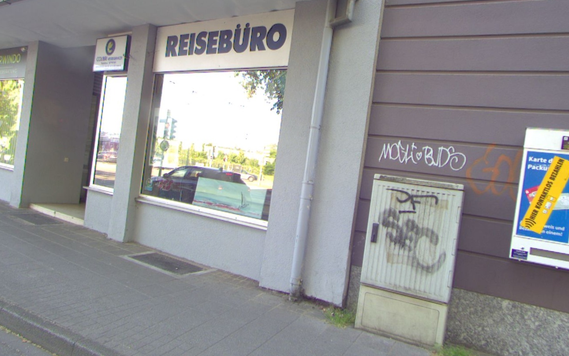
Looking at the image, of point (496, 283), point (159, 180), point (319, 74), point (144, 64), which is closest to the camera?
point (496, 283)

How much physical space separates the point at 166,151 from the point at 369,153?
3.21 metres

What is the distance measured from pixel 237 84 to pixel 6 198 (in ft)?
18.7

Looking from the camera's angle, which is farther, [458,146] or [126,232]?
[126,232]

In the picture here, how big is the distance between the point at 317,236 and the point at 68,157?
21.8 feet

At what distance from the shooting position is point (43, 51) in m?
8.32

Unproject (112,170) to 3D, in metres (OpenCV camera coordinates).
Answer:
(-2.75, -0.12, 6.85)

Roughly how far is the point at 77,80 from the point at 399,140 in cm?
736

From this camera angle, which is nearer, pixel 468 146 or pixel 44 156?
pixel 468 146

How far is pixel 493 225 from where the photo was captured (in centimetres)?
389

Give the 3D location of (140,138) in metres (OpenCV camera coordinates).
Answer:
(-2.14, -0.57, 6.38)

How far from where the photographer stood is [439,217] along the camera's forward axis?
3.77 metres

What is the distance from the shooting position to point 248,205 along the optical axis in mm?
5509

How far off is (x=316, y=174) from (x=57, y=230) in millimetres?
4601

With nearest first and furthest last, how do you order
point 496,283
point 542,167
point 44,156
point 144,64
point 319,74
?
point 542,167
point 496,283
point 319,74
point 144,64
point 44,156

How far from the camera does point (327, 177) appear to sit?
4.55 metres

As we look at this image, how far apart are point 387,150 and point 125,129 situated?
410cm

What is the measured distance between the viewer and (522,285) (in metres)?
3.76

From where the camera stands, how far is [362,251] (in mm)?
4343

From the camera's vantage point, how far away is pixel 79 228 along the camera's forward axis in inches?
281

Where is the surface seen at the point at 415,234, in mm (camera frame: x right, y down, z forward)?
(1145, 473, 3863)

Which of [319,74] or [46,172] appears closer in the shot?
[319,74]

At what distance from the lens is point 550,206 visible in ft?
11.5
